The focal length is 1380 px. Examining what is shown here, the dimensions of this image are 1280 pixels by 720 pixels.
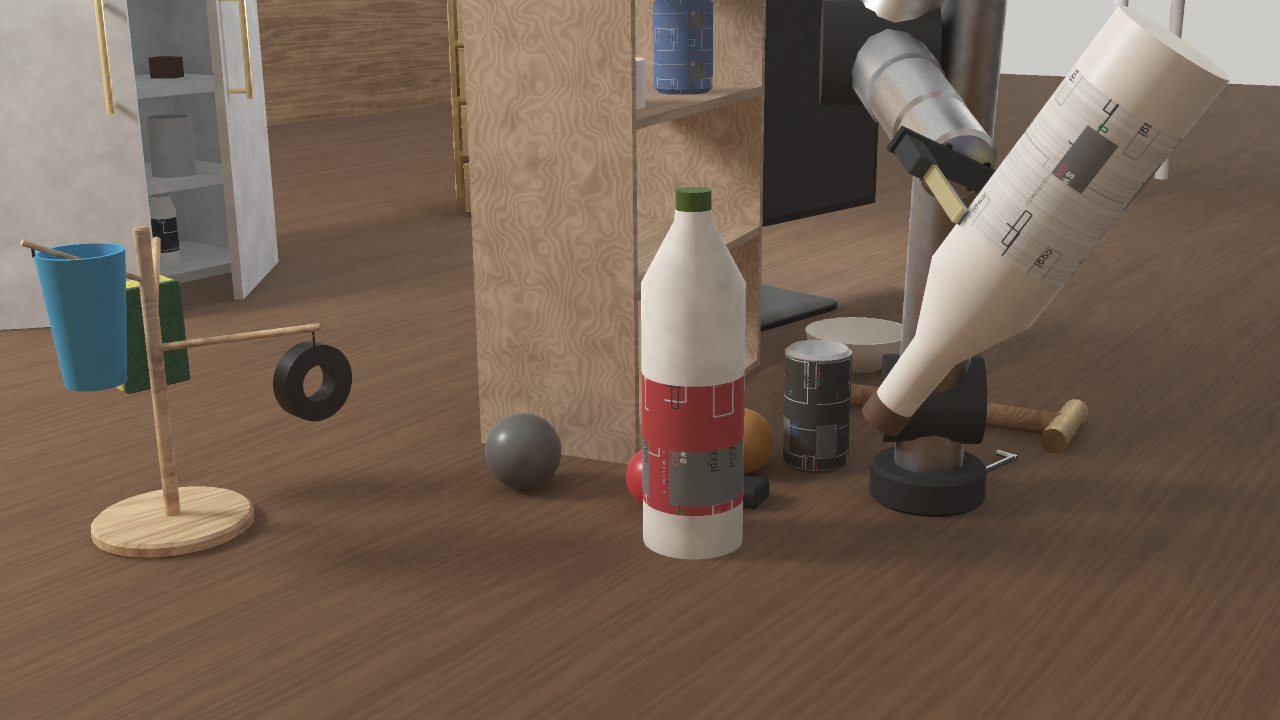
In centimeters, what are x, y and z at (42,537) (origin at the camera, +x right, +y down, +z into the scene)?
(-53.6, 15.9, 124.2)

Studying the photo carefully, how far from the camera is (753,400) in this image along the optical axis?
1604 millimetres

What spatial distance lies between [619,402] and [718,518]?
0.25m

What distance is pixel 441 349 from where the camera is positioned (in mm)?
1824

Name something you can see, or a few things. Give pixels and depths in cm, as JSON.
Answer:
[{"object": "can", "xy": [817, 406], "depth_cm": 135.4}, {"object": "bowl", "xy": [860, 334], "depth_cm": 177.5}]

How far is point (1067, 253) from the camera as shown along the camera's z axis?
82.8 cm

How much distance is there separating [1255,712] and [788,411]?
0.55 m

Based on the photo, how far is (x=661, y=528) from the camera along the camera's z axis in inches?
46.73

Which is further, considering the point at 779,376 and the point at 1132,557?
the point at 779,376

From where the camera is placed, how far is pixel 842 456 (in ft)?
4.52

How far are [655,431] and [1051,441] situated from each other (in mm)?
485

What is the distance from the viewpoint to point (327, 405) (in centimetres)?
119.0

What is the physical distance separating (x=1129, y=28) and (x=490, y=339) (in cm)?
80.2

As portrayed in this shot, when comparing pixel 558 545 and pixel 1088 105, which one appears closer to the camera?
pixel 1088 105

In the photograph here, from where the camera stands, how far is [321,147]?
3.78 metres

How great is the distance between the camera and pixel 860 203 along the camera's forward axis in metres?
2.13

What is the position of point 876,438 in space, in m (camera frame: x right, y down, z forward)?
(0.252, 0.084, 1.475)

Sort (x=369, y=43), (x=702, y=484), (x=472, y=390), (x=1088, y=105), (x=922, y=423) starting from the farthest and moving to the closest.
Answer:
1. (x=369, y=43)
2. (x=472, y=390)
3. (x=922, y=423)
4. (x=702, y=484)
5. (x=1088, y=105)
